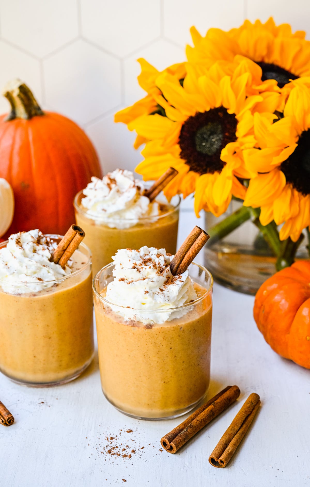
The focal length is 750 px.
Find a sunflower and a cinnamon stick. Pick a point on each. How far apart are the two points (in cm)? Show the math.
Sunflower: at (201, 135), depth ≈ 57.7 cm
Cinnamon stick: at (199, 418), depth ≈ 50.8 cm
Difference across the image ≈ 20.3 cm
Depth difference = 57.7 − 50.8 = 6.9 cm
Total distance = √(difference across the image² + depth difference²) = √(20.3² + 6.9²) = 21.4 cm
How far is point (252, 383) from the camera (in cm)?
55.7
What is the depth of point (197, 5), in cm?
71.6
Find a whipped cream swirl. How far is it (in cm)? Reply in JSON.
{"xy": [148, 286], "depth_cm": 49.2}
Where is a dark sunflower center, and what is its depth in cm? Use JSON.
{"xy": [206, 139], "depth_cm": 57.4}
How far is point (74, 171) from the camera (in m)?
0.710
